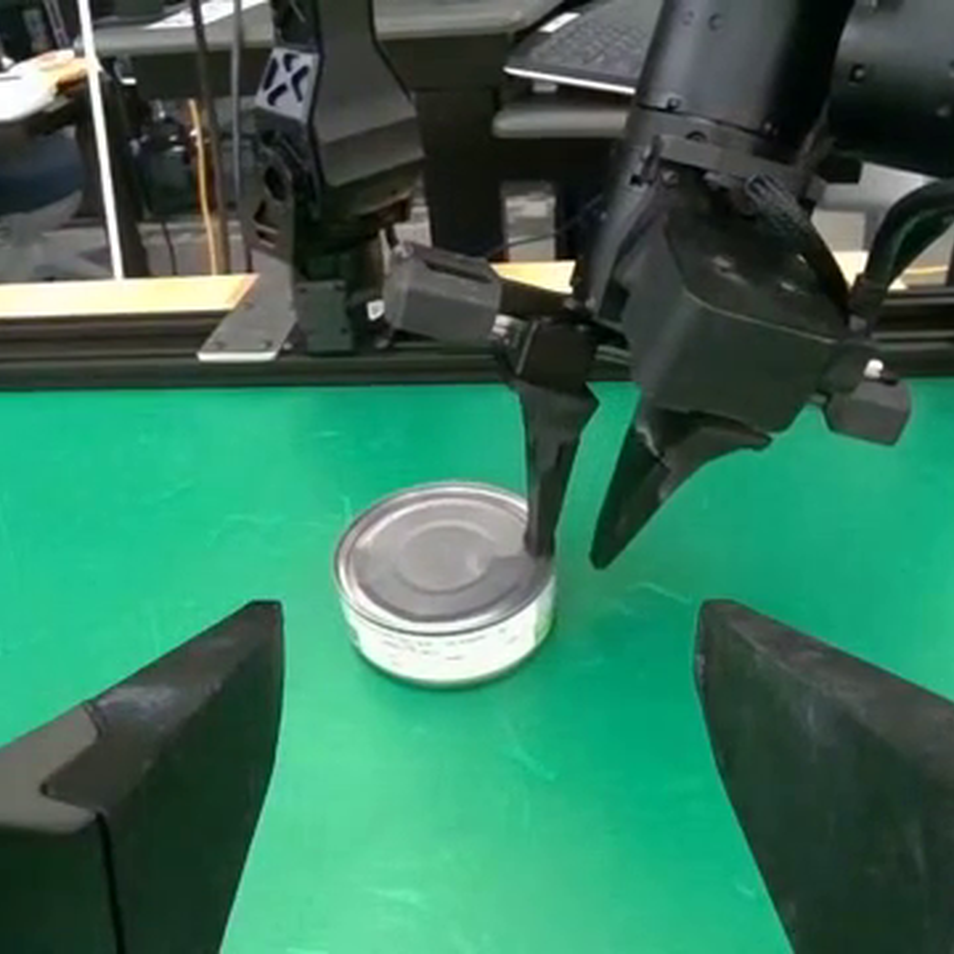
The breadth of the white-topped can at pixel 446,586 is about 7.1cm.
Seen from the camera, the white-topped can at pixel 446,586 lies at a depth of 31.7cm.
